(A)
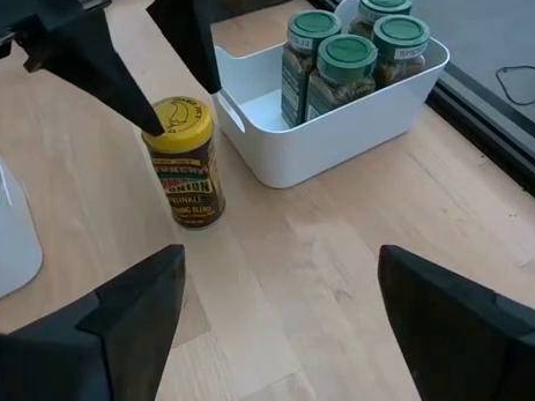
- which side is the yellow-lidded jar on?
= left
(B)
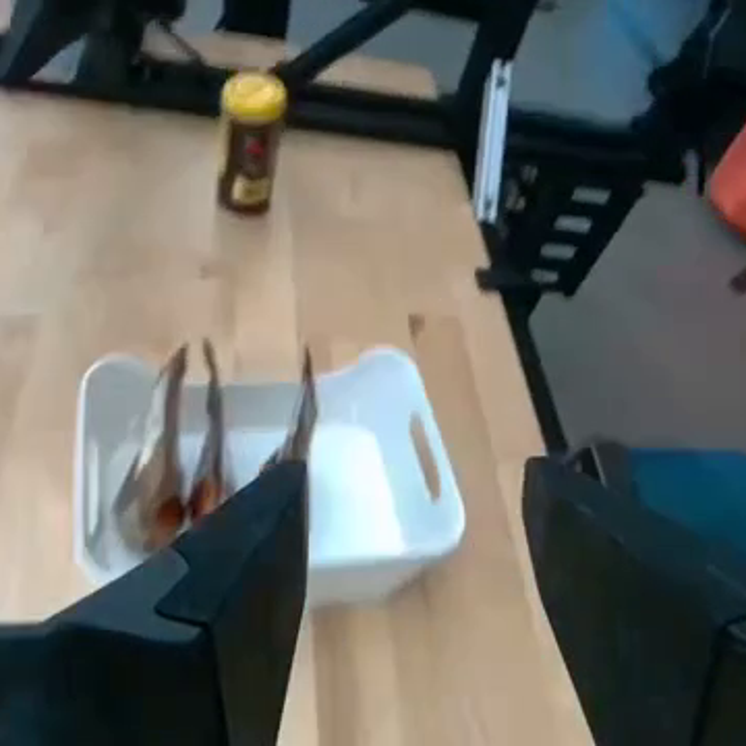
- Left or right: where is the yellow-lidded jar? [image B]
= left
